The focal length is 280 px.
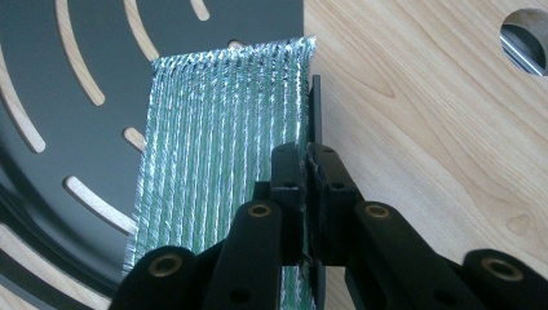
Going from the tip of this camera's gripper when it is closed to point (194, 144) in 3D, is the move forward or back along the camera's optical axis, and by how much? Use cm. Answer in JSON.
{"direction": "forward", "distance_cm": 2.9}

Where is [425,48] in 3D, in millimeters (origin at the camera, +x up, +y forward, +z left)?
(69, 182, -99)

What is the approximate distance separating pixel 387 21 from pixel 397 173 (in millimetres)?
101

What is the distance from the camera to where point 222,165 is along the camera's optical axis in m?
0.134

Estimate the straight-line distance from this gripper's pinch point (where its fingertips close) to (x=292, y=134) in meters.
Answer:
0.016

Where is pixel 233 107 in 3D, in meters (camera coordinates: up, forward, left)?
(0.023, 0.139, 0.020)

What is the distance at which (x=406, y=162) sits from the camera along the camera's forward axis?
16.8 centimetres

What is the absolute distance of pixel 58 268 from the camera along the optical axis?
142 millimetres

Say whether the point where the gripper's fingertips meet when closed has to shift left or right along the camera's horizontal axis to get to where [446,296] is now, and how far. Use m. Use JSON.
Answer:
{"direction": "right", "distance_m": 0.021}

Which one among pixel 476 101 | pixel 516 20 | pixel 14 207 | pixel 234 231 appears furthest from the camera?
pixel 516 20

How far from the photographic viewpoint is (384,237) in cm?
6.2

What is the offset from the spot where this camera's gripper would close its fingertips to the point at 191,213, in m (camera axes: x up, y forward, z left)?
(-0.021, 0.019, 0.047)

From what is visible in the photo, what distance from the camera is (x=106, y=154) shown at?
0.157 metres

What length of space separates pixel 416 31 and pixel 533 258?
15.4 centimetres

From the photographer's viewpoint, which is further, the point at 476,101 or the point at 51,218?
the point at 476,101

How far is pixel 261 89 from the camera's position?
0.133m

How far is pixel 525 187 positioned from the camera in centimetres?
16.9

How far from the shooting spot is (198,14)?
0.578ft

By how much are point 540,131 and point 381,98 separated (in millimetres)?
104

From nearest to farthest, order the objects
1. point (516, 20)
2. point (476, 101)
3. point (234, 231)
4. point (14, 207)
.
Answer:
point (234, 231) < point (14, 207) < point (476, 101) < point (516, 20)

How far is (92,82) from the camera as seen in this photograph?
16.4cm

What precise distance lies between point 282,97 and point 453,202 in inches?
4.79

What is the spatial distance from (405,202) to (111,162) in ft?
0.554

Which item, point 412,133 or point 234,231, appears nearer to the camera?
point 234,231

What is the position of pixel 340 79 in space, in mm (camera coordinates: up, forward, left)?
(47, 175, -42)

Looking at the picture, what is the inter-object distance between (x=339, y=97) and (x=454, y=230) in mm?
103

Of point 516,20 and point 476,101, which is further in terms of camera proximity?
point 516,20
